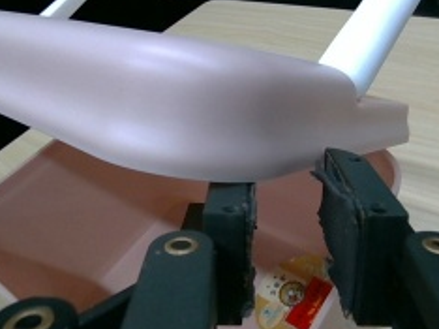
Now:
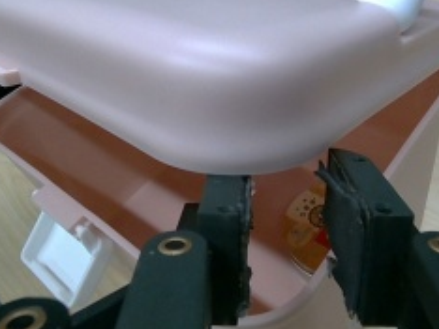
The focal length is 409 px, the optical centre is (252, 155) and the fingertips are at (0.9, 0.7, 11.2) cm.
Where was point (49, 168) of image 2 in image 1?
[18, 264]
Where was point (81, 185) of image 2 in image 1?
[52, 270]
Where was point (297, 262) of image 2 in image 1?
out of view
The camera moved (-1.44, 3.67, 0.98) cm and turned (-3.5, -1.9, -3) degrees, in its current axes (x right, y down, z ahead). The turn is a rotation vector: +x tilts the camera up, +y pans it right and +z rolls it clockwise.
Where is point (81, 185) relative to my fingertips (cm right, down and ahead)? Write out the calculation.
Same point in image 1: (52, 270)
Lens distortion: small
Without the rotation = (52, 270) rotated by (3.5, 1.9, 3) degrees = (66, 232)
Parallax in y = 232 - 185 = 47 px
Pixels from centre = 232 - 155 = 77 px
Depth = (focal length * move down - pixels from centre * move ahead) / parallax = (409 * 3.67 - 77 * 0.98) / 47 = (1501.03 - 75.46) / 47 = 1425.57 / 47 = 30.3 cm
Right of the camera = (x - centre x) * depth / focal length = (81 - 252) * 30.3 / 409 = -12.7 cm
Down from the camera = (y - centre y) * depth / focal length = (185 - 155) * 30.3 / 409 = 2.2 cm
From the fingertips = (right, down, depth) - fingertips = (-12.7, 2.2, 30.3) - (0.9, 0.7, 11.2) = (-13.6, 1.5, 19.1) cm
Between the fingers? no
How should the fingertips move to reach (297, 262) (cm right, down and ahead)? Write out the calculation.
Same point in image 1: out of view, so can't triangulate
Depth ≈ 25.0 cm
Right of the camera = (x - centre x) * depth / focal length = (297 - 252) * 25.0 / 409 = 2.8 cm
Down from the camera = (y - centre y) * depth / focal length = (262 - 155) * 25.0 / 409 = 6.5 cm
From the fingertips = (right, down, depth) - fingertips = (2.8, 6.5, 25.0) - (0.9, 0.7, 11.2) = (1.9, 5.8, 13.8) cm
Between the fingers? no
